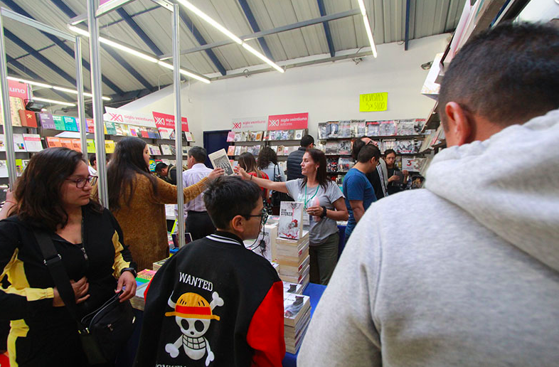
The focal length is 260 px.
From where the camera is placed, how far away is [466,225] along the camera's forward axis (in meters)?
0.39

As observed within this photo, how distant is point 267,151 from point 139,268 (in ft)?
9.28

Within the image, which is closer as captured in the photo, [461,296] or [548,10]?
[461,296]

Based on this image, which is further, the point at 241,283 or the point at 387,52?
the point at 387,52

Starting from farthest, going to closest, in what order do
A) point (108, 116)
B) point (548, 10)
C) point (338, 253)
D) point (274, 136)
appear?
1. point (274, 136)
2. point (108, 116)
3. point (338, 253)
4. point (548, 10)

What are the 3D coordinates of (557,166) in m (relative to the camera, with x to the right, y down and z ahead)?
(0.34, -0.02, 0.32)

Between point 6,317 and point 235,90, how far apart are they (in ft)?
28.7

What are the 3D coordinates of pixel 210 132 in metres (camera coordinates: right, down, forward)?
(-2.51, -1.84, 9.57)

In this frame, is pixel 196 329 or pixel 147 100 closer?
pixel 196 329

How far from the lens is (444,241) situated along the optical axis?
1.30 feet

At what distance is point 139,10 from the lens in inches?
275

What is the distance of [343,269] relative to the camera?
18.9 inches

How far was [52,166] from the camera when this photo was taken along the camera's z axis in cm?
129

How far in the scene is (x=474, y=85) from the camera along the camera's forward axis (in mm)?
480

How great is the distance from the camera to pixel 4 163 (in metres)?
3.95

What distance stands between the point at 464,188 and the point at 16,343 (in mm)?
1763

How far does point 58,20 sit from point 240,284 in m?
9.72

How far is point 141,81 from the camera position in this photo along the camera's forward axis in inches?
390

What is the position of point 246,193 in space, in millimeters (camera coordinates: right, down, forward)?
(-151, 44, 1210)

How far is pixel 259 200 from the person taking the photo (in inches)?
49.6

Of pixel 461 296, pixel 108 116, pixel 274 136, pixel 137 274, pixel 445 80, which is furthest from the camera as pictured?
pixel 274 136

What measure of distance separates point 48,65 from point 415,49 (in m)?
11.8

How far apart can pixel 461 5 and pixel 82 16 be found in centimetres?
700
